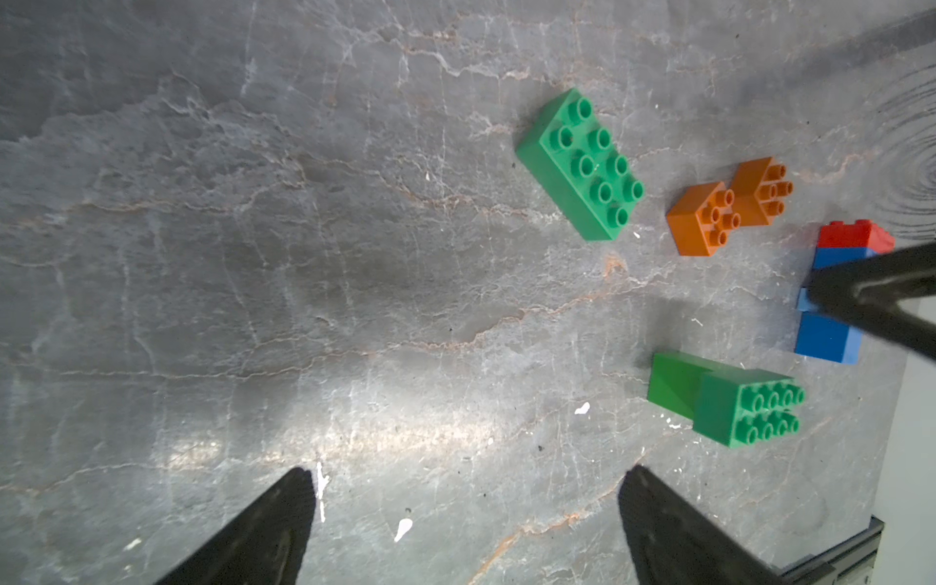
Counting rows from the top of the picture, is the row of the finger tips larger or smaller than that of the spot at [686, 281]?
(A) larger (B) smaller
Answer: (A)
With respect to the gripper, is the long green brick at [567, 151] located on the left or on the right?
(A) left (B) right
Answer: (B)
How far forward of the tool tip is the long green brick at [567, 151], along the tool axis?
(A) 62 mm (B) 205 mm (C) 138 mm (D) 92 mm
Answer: (D)
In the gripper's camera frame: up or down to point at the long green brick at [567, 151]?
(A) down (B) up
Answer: (B)
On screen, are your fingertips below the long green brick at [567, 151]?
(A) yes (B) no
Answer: (A)
